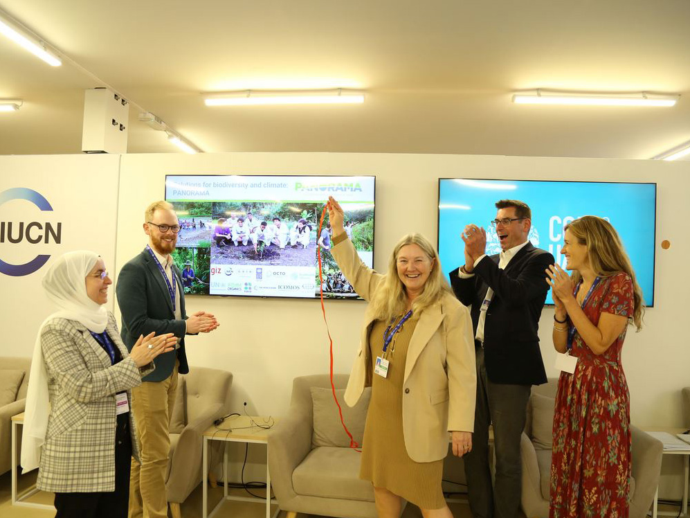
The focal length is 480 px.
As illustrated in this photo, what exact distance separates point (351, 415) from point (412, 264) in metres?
1.68

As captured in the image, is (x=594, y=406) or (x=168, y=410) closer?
(x=594, y=406)

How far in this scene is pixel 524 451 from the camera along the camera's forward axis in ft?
9.62

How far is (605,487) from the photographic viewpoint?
2.24 meters

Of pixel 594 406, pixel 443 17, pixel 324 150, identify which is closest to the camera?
pixel 594 406

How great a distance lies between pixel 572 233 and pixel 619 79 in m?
3.26

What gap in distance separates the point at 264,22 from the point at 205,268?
6.64 ft

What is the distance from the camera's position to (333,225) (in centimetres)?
258

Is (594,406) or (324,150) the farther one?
(324,150)

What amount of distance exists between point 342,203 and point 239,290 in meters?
1.11

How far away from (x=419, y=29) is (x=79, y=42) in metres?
2.92

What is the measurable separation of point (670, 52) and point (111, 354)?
491 centimetres

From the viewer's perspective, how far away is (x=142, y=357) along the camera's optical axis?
2.15 meters

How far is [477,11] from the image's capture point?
3574 millimetres

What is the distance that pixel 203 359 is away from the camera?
13.1ft

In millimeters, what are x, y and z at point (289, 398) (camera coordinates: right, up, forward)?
(-459, -1153, 3941)

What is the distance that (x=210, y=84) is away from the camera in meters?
5.07

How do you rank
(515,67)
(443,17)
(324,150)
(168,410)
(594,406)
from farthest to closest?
(324,150) → (515,67) → (443,17) → (168,410) → (594,406)

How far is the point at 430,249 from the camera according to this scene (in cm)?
233

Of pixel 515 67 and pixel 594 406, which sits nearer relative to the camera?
pixel 594 406

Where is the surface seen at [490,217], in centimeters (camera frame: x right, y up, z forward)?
(116, 34, 384)

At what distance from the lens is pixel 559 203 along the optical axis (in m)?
3.84

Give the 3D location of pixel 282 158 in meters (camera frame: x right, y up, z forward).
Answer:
(-0.53, 0.83, 3.98)
